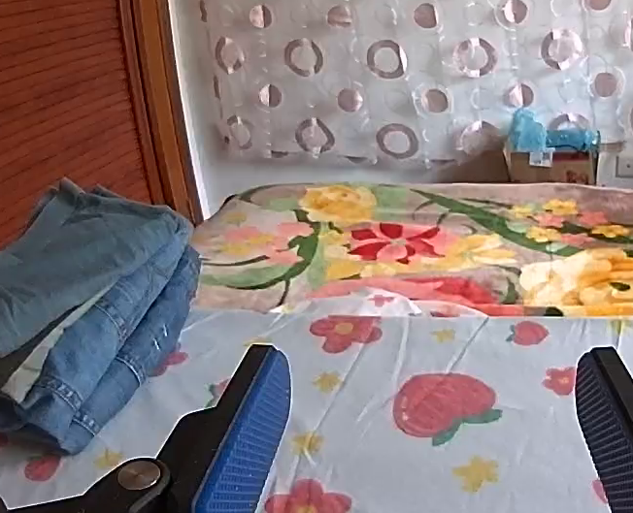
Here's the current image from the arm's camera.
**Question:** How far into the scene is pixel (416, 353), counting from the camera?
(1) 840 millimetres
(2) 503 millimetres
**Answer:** (2) 503 millimetres

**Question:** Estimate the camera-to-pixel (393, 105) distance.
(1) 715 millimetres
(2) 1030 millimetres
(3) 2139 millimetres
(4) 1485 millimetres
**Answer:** (3) 2139 millimetres

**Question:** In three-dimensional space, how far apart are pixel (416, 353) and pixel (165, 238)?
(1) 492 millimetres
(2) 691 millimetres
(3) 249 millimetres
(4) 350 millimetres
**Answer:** (3) 249 millimetres

